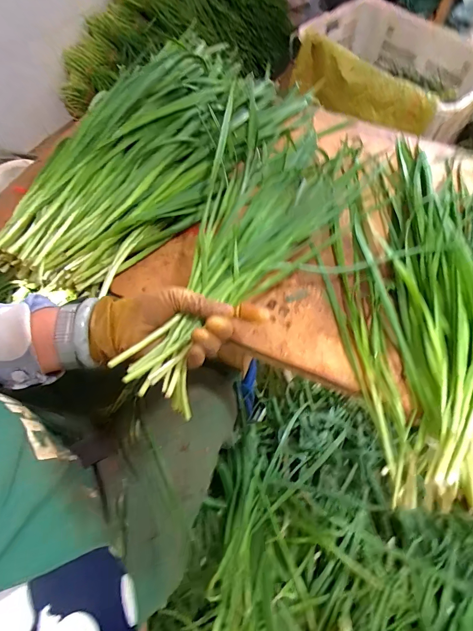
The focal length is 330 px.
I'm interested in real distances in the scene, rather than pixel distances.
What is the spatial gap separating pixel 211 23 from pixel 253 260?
1.240m

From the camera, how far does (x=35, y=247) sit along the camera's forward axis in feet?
1.260

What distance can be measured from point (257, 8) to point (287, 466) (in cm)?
156.0

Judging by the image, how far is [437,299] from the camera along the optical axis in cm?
36.1

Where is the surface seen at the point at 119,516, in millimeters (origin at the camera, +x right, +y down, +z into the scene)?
(-127, 224, 388)

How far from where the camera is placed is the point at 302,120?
0.541m

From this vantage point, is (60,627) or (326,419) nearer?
(60,627)

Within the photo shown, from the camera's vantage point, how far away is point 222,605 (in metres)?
0.433

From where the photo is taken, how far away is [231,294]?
0.343 meters

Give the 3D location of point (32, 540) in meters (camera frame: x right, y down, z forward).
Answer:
(-0.134, 0.149, 0.236)

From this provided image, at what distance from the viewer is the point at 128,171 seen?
1.364 ft

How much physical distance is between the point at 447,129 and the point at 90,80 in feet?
3.994

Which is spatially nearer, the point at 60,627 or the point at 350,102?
the point at 60,627

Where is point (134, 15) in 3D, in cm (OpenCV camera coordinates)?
(-33.4, -99.8, 109.8)

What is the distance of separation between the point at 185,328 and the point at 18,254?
0.689 ft

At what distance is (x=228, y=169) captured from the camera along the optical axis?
483 millimetres

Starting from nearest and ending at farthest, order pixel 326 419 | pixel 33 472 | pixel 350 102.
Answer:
pixel 33 472, pixel 326 419, pixel 350 102

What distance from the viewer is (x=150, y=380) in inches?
12.47

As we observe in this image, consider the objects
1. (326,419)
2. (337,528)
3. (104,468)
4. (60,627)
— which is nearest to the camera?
(60,627)

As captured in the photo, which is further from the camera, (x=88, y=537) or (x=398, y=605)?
(x=398, y=605)

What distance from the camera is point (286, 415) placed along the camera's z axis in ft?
2.180

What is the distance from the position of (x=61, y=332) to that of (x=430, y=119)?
3.808 feet

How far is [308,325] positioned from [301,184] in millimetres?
205
